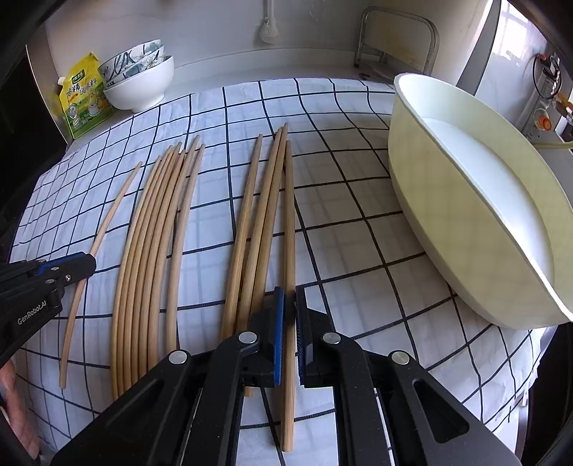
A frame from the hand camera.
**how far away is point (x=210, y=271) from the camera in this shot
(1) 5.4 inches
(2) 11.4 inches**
1

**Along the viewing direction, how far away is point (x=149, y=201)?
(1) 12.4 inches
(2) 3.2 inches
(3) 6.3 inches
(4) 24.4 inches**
3

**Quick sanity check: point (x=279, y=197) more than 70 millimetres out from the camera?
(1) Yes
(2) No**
1

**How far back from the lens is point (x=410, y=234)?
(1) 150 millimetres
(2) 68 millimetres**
1

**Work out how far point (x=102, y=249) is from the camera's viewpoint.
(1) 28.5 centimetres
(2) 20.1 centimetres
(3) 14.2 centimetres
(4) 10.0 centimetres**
3

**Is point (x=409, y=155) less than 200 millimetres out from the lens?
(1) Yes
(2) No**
1

